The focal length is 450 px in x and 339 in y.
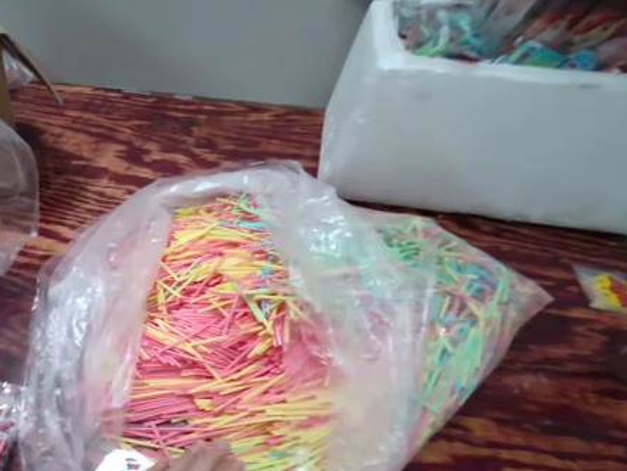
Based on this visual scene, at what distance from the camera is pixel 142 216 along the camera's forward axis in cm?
56.0

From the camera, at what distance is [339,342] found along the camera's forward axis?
0.422 metres

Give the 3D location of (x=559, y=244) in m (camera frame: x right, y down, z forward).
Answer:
(0.340, 0.037, 0.874)

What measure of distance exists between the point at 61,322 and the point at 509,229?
2.374 feet

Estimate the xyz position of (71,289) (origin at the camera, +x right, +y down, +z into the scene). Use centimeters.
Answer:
(-23.1, 6.0, 40.7)

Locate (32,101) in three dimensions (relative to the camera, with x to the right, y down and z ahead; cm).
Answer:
(-57.0, -38.7, 92.5)

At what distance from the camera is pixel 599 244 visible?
2.943ft

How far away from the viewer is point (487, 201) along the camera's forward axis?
846 mm

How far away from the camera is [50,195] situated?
0.669 meters

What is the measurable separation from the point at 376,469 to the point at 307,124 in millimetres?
941

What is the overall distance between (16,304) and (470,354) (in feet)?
1.622

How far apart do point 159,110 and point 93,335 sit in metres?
0.802

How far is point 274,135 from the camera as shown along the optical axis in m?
1.039

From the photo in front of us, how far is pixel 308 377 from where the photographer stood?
0.438m

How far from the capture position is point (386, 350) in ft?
1.314

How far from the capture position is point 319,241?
19.31 inches
